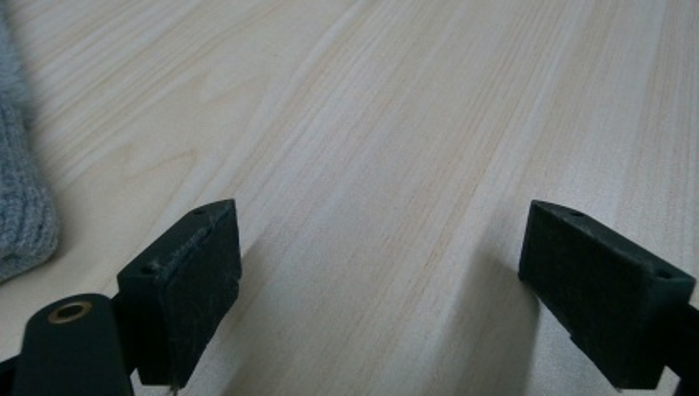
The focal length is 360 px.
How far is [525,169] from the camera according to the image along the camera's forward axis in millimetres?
123

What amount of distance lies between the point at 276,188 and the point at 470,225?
64 millimetres

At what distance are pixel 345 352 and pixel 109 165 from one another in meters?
0.100

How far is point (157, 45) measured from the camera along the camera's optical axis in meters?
0.149

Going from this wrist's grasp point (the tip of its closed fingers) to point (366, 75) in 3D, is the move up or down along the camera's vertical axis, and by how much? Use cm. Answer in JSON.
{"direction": "up", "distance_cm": 5.6}

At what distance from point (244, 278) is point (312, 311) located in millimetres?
22

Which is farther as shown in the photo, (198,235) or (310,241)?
(310,241)

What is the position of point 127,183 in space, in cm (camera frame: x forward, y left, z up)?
(11.8, 7.4, 0.5)

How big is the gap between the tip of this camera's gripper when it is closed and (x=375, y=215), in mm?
3

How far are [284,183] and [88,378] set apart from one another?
0.263ft

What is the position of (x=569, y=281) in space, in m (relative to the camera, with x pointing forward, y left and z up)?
(0.075, -0.047, -0.018)

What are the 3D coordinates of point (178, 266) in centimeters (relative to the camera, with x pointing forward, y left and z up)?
(6.1, 2.9, -1.2)

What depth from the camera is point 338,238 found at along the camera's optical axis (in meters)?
0.111

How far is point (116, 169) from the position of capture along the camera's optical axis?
0.397 feet

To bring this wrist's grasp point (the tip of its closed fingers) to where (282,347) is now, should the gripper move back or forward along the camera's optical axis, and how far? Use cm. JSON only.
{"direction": "back", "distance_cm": 1.7}

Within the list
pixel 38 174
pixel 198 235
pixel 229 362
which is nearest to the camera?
pixel 198 235

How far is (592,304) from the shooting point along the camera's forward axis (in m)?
0.069

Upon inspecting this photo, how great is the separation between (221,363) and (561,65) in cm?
16.4

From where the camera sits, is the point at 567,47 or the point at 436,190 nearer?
the point at 436,190

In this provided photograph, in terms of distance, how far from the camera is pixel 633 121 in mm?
132

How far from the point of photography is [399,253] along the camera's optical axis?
0.356 feet

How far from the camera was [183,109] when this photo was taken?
13.3cm

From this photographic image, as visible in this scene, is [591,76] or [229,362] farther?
[591,76]

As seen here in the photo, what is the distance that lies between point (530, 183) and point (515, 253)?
26mm

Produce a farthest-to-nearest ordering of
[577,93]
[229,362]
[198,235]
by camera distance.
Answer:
[577,93]
[229,362]
[198,235]

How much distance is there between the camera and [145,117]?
0.131 metres

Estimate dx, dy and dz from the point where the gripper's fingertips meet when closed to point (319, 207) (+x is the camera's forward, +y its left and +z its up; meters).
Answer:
(0.002, 0.019, 0.005)
